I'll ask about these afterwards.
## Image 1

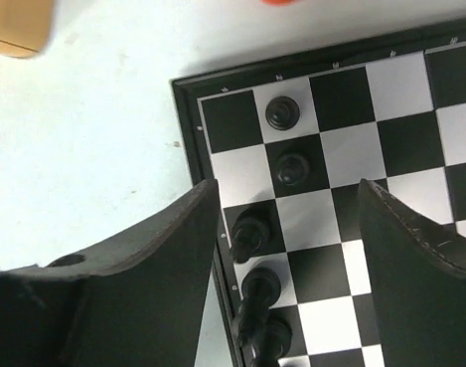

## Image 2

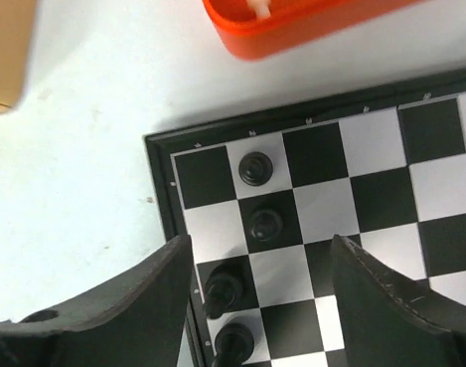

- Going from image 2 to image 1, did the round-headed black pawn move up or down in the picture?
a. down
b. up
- b
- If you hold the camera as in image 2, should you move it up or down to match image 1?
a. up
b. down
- b
